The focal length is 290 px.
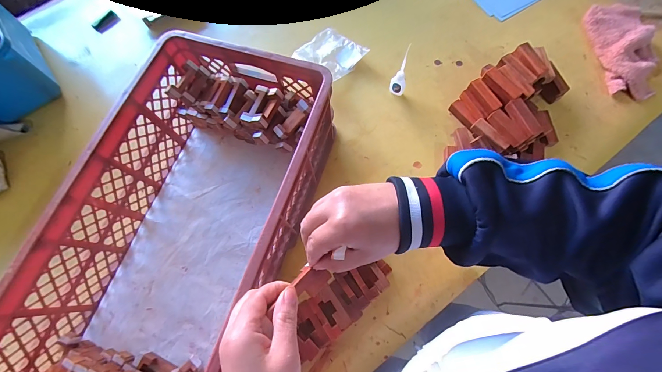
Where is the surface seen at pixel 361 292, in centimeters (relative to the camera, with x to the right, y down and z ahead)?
(5.3, 18.6, 50.4)

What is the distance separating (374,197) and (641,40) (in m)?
0.805

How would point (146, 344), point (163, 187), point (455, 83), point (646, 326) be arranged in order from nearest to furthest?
1. point (646, 326)
2. point (146, 344)
3. point (163, 187)
4. point (455, 83)

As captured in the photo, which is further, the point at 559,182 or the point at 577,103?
the point at 577,103

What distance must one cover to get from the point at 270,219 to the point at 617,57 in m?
0.796

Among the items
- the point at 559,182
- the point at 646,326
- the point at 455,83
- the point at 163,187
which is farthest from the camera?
the point at 455,83

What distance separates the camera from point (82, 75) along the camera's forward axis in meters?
0.716

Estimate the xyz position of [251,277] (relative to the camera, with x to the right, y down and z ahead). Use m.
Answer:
(-0.104, 0.119, 0.378)

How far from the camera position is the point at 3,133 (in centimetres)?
61.1

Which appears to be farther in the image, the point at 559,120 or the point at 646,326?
the point at 559,120

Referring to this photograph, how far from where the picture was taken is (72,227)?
0.448m

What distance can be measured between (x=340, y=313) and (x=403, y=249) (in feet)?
0.989

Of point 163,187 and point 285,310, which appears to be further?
point 163,187

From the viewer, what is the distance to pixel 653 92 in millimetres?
623

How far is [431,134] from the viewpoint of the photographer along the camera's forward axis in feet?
2.057

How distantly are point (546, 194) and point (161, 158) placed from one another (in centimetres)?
62.4

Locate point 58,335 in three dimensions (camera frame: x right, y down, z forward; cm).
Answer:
(-44.8, 24.5, 47.6)

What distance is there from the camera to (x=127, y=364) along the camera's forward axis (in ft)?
1.587

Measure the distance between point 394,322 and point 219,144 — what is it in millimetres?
497

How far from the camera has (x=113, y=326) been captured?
523 mm

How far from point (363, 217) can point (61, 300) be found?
54.6 centimetres

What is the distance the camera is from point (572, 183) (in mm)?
229

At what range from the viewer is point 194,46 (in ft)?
1.710
